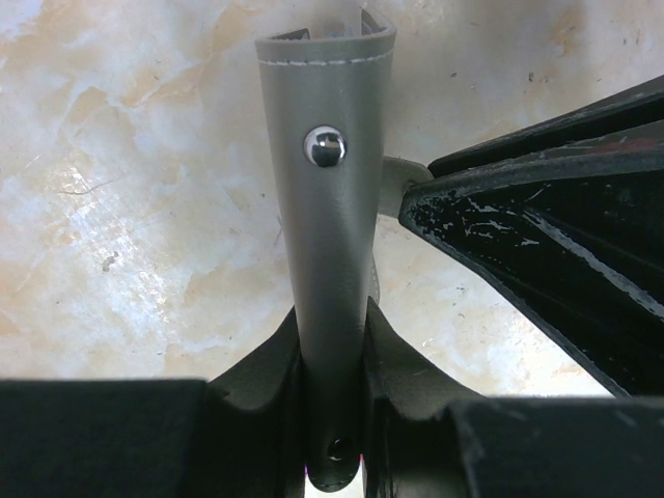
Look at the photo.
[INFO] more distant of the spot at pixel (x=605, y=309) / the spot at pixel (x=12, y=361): the spot at pixel (x=12, y=361)
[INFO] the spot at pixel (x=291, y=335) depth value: 108 mm
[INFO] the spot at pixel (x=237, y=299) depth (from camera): 171 mm
